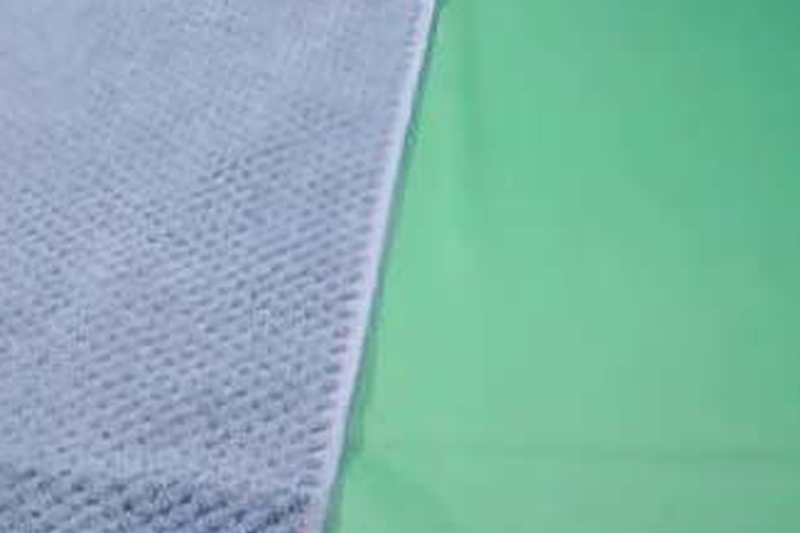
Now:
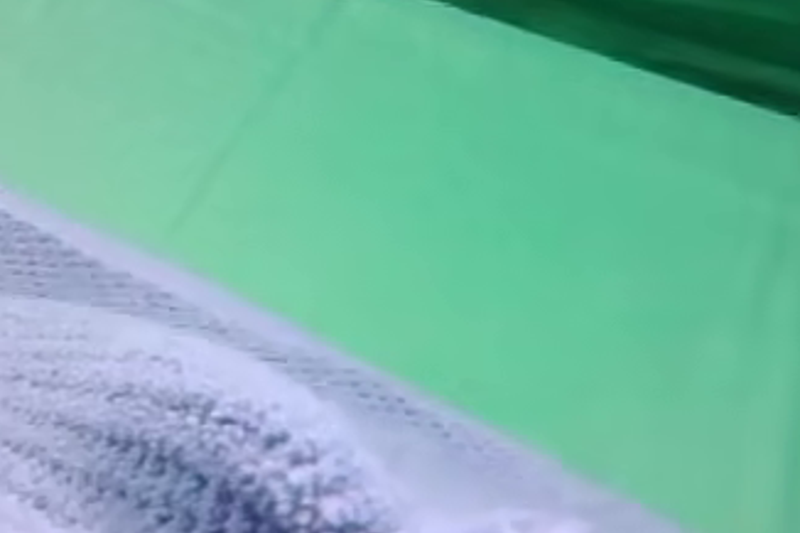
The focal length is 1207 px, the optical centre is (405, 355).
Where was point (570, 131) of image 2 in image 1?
out of view
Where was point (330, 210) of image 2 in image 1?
[34, 77]
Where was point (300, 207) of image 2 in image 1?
[7, 82]
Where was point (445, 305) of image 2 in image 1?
[153, 108]
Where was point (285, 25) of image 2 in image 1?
out of view
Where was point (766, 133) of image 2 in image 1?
out of view
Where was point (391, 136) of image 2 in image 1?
[76, 18]
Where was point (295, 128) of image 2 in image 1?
out of view
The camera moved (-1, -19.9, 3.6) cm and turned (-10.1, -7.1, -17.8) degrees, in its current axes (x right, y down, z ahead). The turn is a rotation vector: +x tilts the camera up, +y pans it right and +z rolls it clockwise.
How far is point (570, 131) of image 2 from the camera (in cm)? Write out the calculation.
Same point in image 1: out of view, so can't triangulate
Estimated depth ~ 52.5 cm
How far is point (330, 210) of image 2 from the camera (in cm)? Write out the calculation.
Same point in image 1: (34, 77)
Lens distortion: small
Without the rotation = (34, 77) rotated by (10.1, 7.1, 17.8) degrees = (311, -229)
Shift in y = -229 - 210 = -439 px
Pixels from centre = -229 - 355 = -584 px
Depth = (focal length * move down - pixels from centre * move ahead) / shift = (1207 * (-19.9) - (-584) * 3.6) / (-439) = (-24019.3 - (-2102.4)) / (-439) = -21916.9 / (-439) = 49.9 cm
